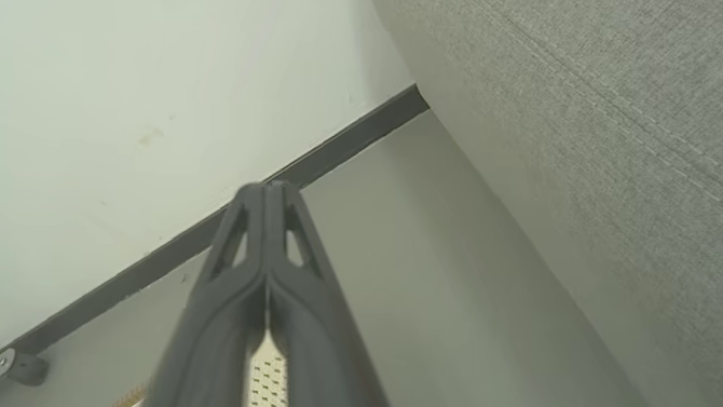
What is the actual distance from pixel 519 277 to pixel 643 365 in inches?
11.30

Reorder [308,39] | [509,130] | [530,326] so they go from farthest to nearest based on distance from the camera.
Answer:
[308,39], [530,326], [509,130]

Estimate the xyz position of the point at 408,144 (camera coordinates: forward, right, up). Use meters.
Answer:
(0.728, 0.063, 0.080)

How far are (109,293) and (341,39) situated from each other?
0.550 meters

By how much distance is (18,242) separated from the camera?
70.8 centimetres

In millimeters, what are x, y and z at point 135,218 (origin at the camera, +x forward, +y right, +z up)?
(736, -324, -22)

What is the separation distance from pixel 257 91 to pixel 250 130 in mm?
59

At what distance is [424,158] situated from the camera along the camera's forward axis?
702mm

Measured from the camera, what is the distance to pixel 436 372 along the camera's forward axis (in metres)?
0.543

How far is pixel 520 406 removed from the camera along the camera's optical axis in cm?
49.3

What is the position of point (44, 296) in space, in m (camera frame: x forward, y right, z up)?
(0.795, -0.502, -0.150)

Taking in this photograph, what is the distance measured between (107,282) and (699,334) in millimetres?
804

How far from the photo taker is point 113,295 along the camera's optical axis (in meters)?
0.827

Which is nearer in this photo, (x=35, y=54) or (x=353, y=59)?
(x=35, y=54)

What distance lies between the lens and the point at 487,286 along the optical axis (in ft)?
1.861

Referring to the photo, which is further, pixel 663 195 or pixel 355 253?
pixel 355 253

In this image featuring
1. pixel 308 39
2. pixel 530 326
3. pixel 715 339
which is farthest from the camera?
pixel 308 39

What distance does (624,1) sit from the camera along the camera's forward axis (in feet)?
0.725

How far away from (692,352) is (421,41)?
255 millimetres

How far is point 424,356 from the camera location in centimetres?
55.8

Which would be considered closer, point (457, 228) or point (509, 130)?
point (509, 130)

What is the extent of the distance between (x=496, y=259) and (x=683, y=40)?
0.398 metres

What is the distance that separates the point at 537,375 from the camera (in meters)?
0.501
